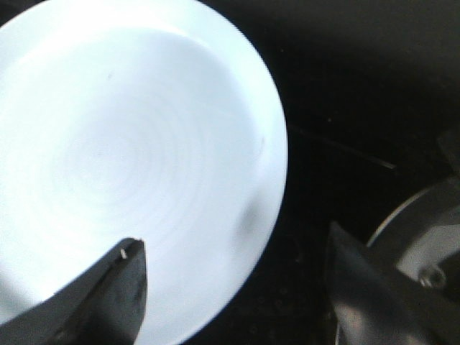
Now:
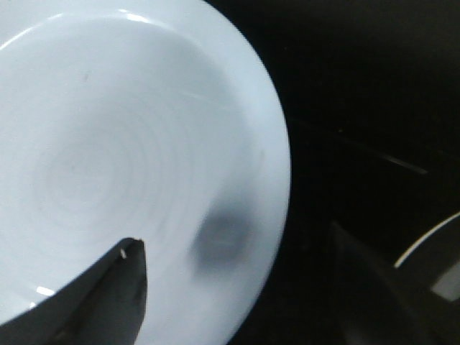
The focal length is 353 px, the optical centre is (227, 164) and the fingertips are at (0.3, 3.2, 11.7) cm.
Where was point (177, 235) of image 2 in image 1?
[188, 213]
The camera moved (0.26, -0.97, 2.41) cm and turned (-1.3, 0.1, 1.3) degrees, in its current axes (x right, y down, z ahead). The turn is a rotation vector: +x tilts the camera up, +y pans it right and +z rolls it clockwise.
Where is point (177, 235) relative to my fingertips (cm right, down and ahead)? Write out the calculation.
Same point in image 1: (188, 213)
Lens distortion: small
Corrected for the turn = (188, 213) rotated by (1.3, -0.1, -1.3) degrees = (189, 206)
Parallax in y = 206 - 235 = -29 px
Pixels from centre = 206 - 164 = 42 px
Depth = (focal length * move down - pixels from centre * move ahead) / parallax = (353 * (-0.97) - 42 * 2.41) / (-29) = (-342.41 - 101.22) / (-29) = -443.63 / (-29) = 15.3 cm
Right of the camera = (x - centre x) * depth / focal length = (177 - 227) * 15.3 / 353 = -2.2 cm
Down from the camera = (y - centre y) * depth / focal length = (235 - 164) * 15.3 / 353 = 3.1 cm
From the fingertips = (right, down, depth) - fingertips = (-2.2, 3.1, 15.3) - (0.3, 3.2, 11.7) = (-2.5, -0.1, 3.6) cm
Would the fingertips close on that exact spot? no
